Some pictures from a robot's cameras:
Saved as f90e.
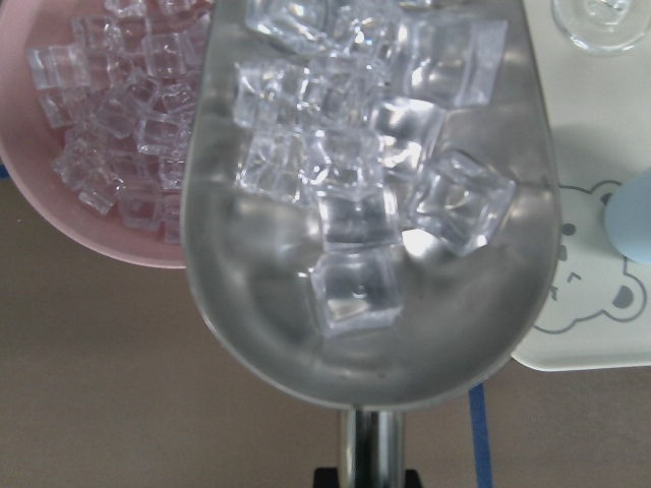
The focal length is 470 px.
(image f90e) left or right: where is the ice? right
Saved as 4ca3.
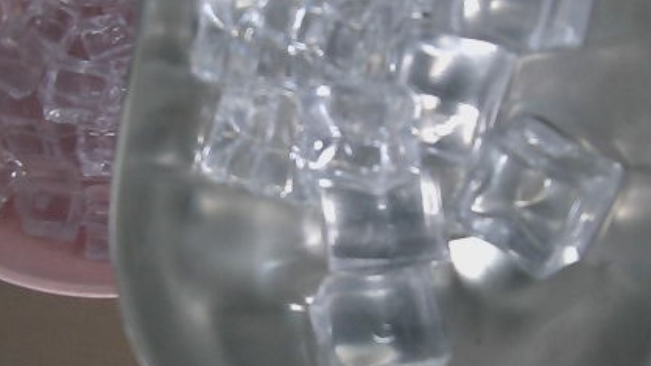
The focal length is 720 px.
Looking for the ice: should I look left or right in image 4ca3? right
